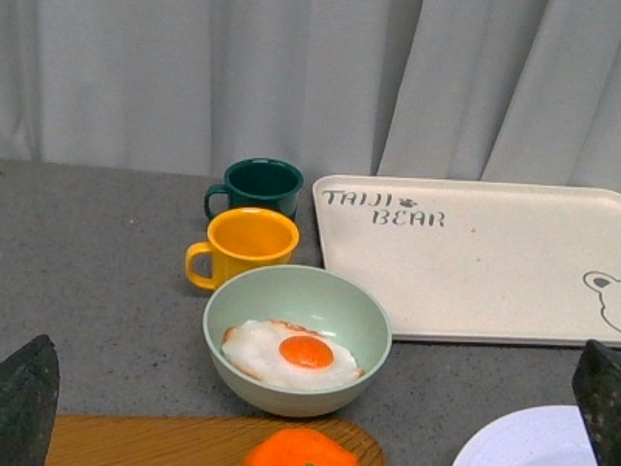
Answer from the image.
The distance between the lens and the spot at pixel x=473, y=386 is 49.1 centimeters.
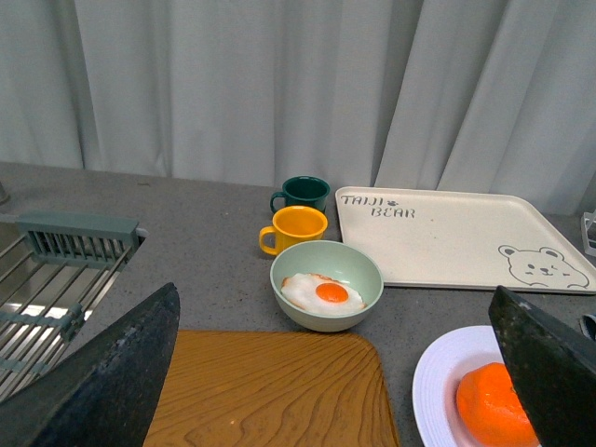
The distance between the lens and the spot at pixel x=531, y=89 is 61.4 centimeters.
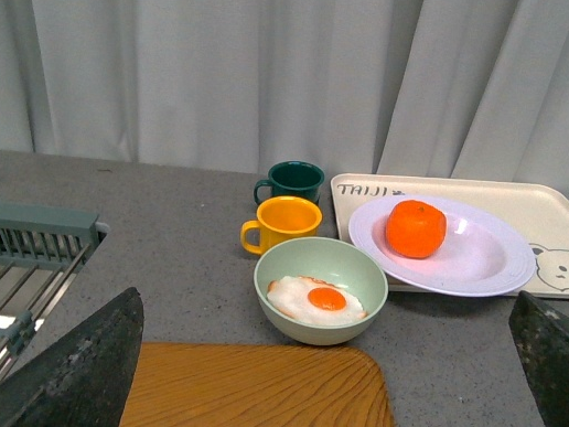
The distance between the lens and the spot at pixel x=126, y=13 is 63.4 centimeters.
